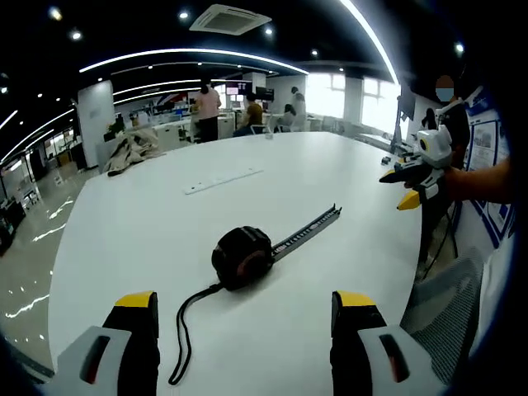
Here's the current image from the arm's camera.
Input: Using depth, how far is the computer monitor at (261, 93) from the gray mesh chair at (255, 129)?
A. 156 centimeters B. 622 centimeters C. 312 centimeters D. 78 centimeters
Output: A
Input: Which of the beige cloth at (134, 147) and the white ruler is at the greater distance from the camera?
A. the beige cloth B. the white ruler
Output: A
